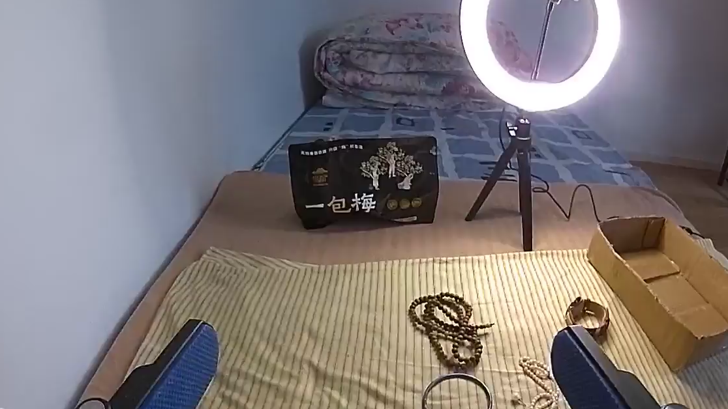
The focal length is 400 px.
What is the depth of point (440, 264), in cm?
57.2
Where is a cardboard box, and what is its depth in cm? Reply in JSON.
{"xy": [693, 310], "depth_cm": 44.3}
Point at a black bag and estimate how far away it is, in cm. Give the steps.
Position in the image: (341, 178)
Endpoints: (291, 185), (437, 178)
Size in the image = sqrt((437 - 291)^2 + (185 - 178)^2) = 146 px
Physical size ≈ 23.5 cm
Distance from the camera = focal length * physical size / size in the image = 400 * 23.5 / 146 = 64.4 cm
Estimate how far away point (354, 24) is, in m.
1.277
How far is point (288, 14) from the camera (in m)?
1.104
